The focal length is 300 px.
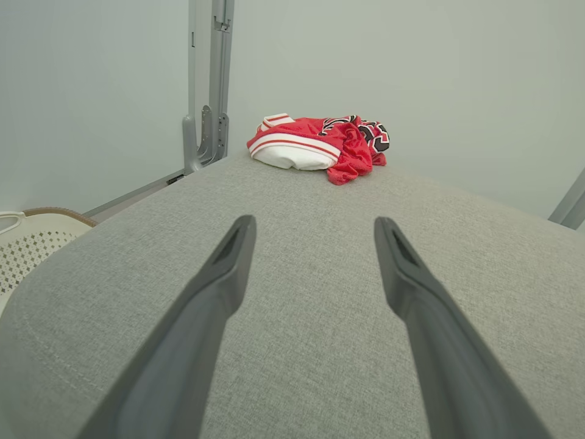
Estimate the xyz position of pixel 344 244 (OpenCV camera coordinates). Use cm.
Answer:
(5.3, 2.5, 29.8)

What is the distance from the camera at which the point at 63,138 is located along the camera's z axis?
57.4 cm

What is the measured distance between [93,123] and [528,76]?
928 mm

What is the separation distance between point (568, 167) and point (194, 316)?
874 mm

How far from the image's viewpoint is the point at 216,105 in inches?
36.05

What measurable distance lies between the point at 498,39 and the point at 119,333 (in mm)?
816

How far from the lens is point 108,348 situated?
20.6 centimetres

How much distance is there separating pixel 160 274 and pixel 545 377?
31.0cm

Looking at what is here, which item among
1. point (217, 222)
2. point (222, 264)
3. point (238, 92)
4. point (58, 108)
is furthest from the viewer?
point (238, 92)

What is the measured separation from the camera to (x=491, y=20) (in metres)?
0.57

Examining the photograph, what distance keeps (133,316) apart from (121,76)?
23.92 inches

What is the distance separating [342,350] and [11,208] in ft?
2.15

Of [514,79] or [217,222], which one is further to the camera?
[514,79]

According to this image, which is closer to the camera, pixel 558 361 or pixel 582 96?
pixel 558 361

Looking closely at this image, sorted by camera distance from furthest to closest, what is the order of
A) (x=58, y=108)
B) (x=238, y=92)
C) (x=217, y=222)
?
(x=238, y=92), (x=58, y=108), (x=217, y=222)

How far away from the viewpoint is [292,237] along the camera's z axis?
11.71 inches

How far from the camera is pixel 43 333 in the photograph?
0.22 metres

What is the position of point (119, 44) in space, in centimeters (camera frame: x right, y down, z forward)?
(-35.5, -35.9, 59.1)

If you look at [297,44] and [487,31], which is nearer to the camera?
[487,31]

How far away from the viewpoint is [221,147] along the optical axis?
101.5 centimetres

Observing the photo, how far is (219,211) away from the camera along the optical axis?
0.32m

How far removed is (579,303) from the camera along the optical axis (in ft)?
0.90

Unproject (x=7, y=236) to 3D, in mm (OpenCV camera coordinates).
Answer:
(-533, 33, 547)
